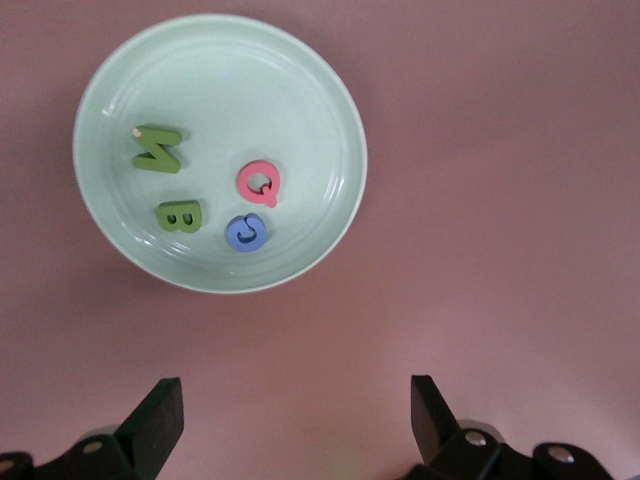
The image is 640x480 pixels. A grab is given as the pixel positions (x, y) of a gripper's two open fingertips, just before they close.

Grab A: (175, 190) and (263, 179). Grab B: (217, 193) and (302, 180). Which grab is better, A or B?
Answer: B

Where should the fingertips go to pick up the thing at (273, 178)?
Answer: [[224, 185], [294, 178]]

